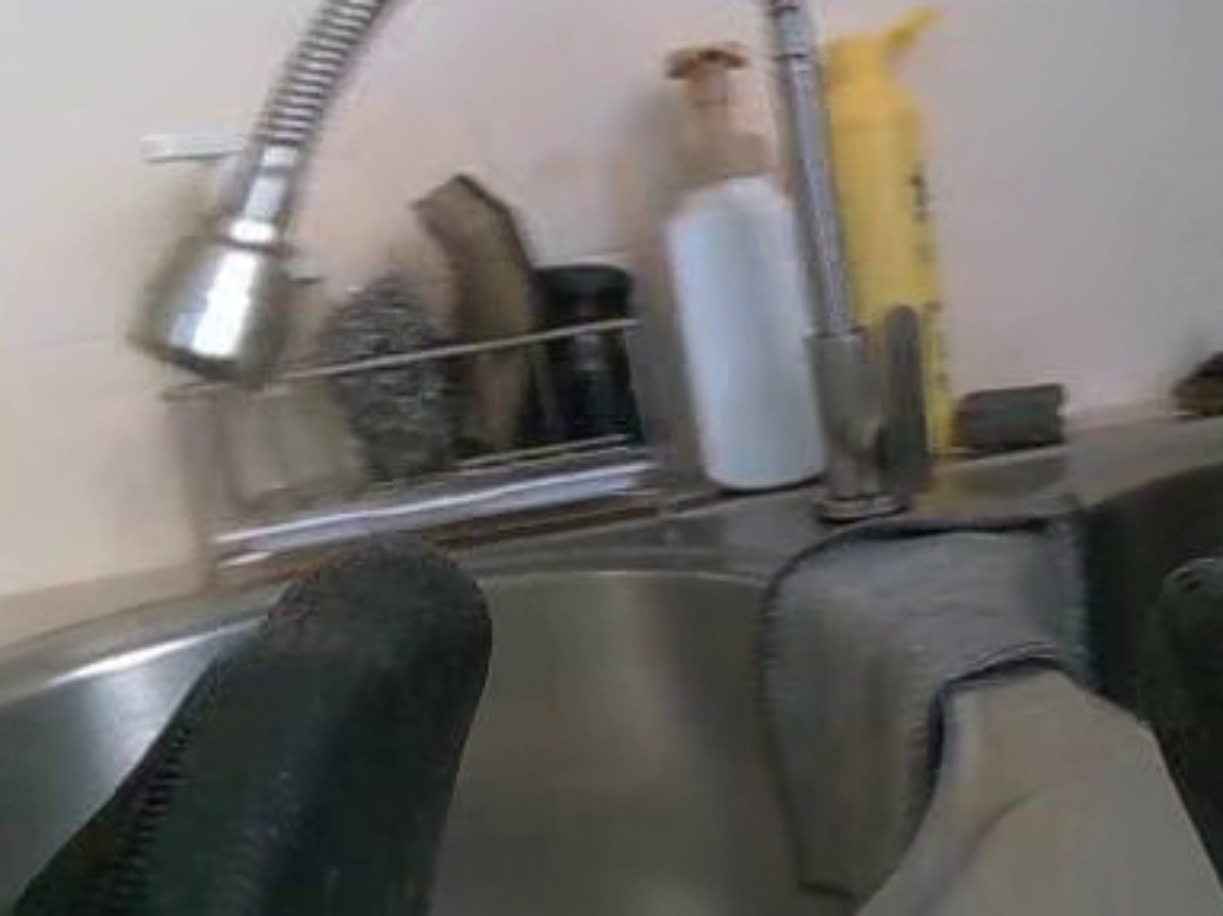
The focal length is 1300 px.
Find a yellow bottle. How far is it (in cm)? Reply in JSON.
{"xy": [873, 116], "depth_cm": 57.3}
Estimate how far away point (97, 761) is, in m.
0.494
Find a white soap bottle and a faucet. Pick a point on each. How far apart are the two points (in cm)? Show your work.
White soap bottle: pixel (732, 240), depth ≈ 55.7 cm
Faucet: pixel (212, 320), depth ≈ 35.8 cm
Gap across the image ≈ 15.4 cm
Depth gap = 55.7 − 35.8 = 19.9 cm
Distance = √(gap across the image² + depth gap²) = √(15.4² + 19.9²) = 25.2 cm
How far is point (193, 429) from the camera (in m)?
0.613
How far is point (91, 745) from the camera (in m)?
0.493
